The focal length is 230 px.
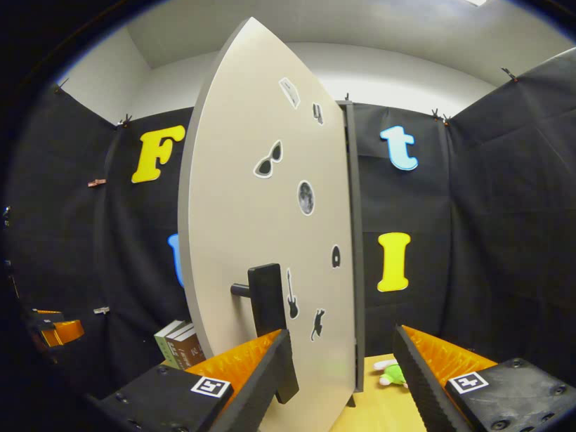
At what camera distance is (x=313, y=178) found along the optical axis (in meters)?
0.332

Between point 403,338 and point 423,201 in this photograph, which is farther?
point 423,201

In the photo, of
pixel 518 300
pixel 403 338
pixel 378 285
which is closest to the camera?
pixel 403 338

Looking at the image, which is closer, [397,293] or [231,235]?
[231,235]

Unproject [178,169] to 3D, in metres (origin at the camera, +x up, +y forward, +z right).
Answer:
(0.208, 0.806, -0.443)

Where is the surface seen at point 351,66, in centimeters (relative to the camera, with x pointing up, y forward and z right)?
(106.7, 107.4, 32.2)

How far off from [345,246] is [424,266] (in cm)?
85.6

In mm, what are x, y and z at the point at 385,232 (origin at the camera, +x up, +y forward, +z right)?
(-86, 1002, 467)

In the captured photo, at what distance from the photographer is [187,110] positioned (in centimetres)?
84.2

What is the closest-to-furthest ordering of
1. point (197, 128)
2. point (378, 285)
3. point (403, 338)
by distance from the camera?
1. point (403, 338)
2. point (197, 128)
3. point (378, 285)

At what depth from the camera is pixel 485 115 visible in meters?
0.640

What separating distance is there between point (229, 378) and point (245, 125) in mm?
231

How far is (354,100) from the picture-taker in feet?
3.463

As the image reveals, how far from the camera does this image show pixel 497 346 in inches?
20.46

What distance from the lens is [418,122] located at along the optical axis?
1020 mm

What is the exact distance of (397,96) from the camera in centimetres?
105.3

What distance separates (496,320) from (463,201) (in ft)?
2.369

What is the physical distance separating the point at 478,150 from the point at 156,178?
142.0cm

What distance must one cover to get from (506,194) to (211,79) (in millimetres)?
1047

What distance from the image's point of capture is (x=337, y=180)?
418 millimetres

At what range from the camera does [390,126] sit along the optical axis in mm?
1021

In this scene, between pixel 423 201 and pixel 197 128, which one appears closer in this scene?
pixel 197 128

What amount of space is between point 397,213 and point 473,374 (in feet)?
3.507
